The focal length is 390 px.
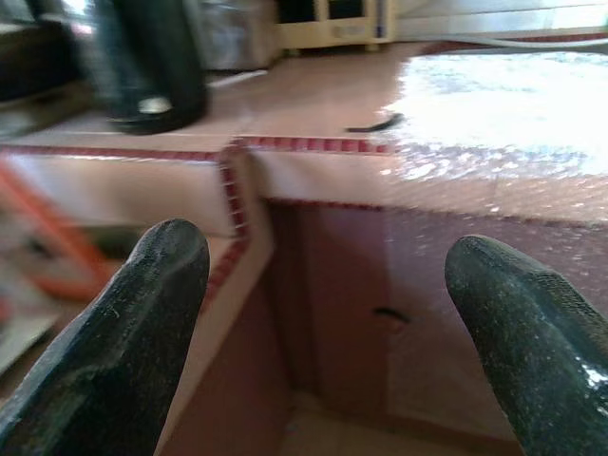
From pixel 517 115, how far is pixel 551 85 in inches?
2.95

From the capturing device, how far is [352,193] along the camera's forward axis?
42.2 centimetres

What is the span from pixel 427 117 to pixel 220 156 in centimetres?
22.2

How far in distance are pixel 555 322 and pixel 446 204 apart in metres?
0.34

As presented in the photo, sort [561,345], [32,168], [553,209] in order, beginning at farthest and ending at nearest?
[32,168] → [553,209] → [561,345]

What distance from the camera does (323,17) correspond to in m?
0.68

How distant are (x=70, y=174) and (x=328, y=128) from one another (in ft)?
1.09

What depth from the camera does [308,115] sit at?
488 millimetres

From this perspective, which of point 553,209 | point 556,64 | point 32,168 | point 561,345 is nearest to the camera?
point 561,345

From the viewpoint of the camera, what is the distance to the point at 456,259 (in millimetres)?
98

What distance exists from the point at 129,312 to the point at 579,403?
0.236ft

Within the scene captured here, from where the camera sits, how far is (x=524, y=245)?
0.39 metres

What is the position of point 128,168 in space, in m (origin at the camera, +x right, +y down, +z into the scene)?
(-0.210, -0.071, 0.450)

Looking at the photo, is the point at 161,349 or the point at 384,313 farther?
the point at 384,313

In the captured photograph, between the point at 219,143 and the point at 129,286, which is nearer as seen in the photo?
the point at 129,286

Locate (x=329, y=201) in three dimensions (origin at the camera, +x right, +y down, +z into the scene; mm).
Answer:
(26, -31, 442)

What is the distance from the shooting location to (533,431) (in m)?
0.07

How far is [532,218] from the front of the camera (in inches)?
14.32

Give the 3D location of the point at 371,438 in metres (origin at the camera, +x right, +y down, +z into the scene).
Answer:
(0.141, 0.454, 0.826)

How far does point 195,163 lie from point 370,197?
0.636ft

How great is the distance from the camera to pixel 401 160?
0.38m

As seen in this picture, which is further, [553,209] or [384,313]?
[384,313]

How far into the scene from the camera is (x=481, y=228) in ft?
1.31
